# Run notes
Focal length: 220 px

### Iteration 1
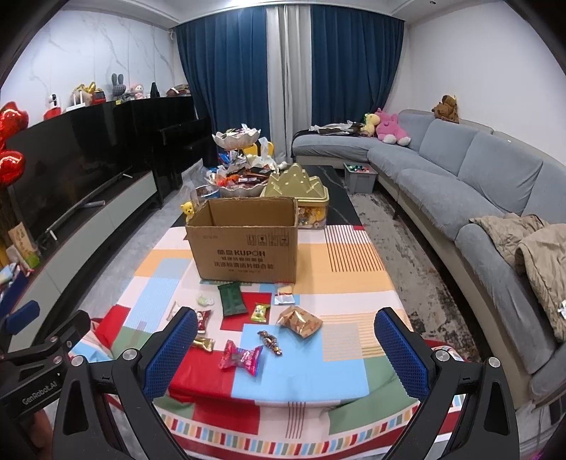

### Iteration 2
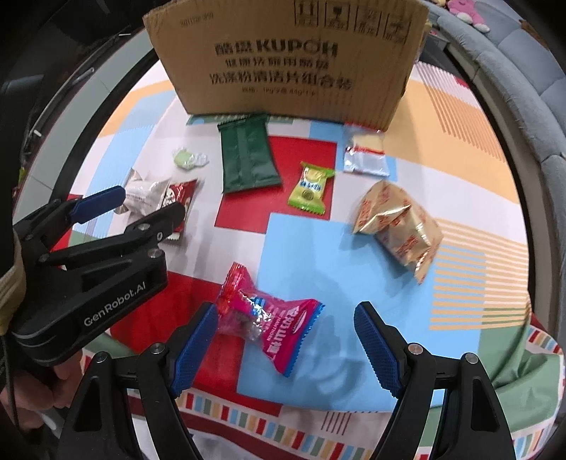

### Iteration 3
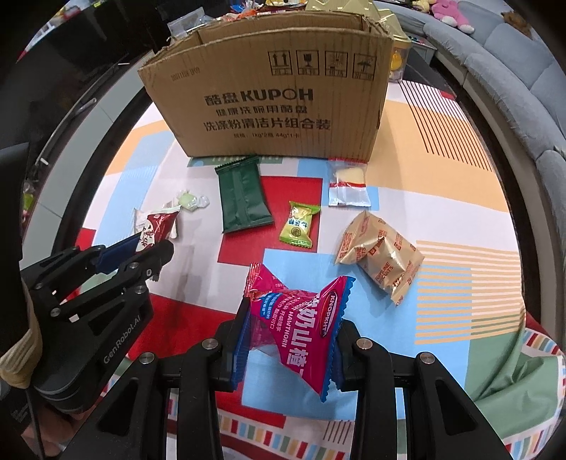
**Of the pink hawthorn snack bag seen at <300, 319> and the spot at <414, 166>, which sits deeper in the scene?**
spot at <414, 166>

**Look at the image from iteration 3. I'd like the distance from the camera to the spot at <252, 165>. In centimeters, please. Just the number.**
24.0

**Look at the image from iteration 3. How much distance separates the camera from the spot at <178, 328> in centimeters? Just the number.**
19.6

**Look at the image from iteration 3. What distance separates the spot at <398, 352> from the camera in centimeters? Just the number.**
16.3

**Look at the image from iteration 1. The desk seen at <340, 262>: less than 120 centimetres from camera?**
Yes.

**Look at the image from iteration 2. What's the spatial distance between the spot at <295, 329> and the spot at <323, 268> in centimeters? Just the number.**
5.7

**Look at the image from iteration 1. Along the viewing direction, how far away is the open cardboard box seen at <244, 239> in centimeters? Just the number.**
43.3

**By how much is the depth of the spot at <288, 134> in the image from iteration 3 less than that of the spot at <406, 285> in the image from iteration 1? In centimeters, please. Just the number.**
78.0

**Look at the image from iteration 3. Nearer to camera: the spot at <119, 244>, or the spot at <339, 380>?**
spot at <339, 380>

